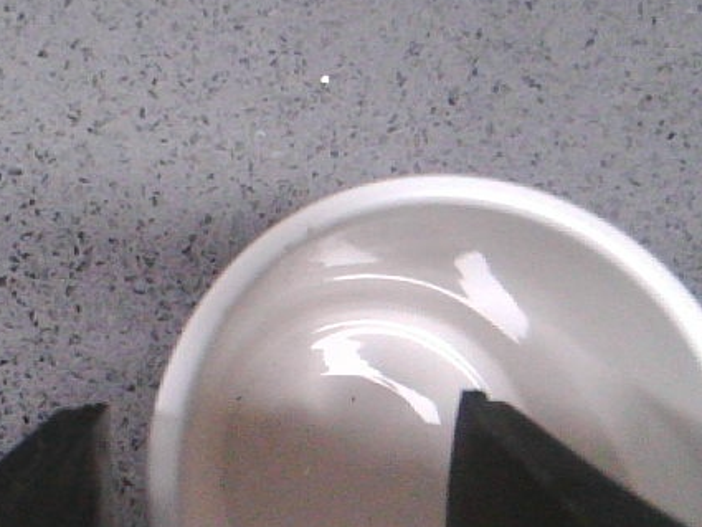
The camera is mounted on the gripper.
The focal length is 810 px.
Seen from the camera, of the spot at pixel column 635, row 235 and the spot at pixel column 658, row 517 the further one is the spot at pixel column 635, row 235.
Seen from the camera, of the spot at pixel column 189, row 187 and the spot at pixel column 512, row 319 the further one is the spot at pixel column 189, row 187.
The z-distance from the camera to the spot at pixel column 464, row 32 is 24.0 cm.
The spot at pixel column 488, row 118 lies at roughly 23.4 cm from the camera.
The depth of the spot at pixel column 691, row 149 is 23.9 cm.
